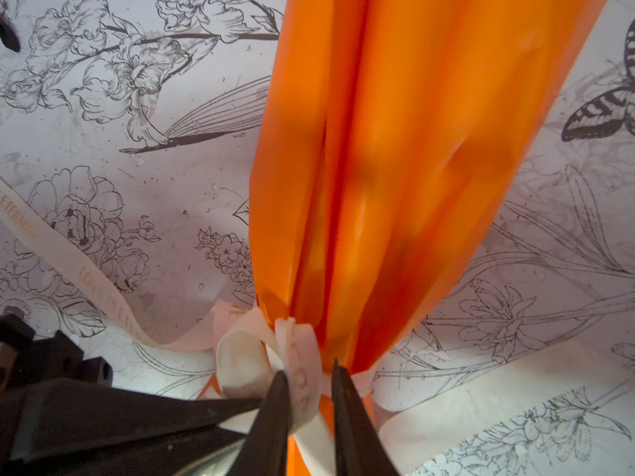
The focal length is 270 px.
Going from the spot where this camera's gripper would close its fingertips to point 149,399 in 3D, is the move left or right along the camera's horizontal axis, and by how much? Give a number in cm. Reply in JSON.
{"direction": "left", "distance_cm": 5.7}

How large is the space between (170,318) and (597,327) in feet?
0.880

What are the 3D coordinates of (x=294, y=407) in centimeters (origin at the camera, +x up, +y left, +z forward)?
(-5.2, 0.8, 8.9)

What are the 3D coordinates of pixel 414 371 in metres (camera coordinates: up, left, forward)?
(-0.076, -0.059, 0.168)

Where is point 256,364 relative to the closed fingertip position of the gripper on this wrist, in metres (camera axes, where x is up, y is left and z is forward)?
(-0.001, 0.022, 0.017)

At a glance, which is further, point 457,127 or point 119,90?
point 119,90

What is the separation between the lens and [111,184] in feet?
0.710

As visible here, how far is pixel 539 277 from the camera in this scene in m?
0.162

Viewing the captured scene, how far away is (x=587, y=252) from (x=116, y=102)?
14.03 inches

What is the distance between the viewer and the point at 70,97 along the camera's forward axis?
0.233 metres

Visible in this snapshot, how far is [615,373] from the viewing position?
0.153m

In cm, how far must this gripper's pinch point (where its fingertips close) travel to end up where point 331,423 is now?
2.6

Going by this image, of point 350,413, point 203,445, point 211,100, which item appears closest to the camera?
point 350,413

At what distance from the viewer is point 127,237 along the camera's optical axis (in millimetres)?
209

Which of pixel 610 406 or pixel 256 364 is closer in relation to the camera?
pixel 256 364

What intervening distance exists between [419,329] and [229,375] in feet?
0.377

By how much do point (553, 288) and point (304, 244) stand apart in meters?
0.153

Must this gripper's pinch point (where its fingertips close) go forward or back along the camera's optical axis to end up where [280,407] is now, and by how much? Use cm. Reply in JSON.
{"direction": "back", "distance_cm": 1.9}

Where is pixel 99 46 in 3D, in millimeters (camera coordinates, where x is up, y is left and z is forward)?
(163, 198, 234)

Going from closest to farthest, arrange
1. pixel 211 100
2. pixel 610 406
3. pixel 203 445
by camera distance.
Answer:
1. pixel 203 445
2. pixel 610 406
3. pixel 211 100

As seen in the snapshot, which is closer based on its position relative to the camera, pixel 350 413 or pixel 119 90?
pixel 350 413

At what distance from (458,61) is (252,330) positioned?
12.0cm

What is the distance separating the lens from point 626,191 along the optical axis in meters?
0.160

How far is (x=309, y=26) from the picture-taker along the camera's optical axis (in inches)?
4.08

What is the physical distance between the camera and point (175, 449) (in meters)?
0.092

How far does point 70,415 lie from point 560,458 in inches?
9.00

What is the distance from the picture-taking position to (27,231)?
22.4 cm
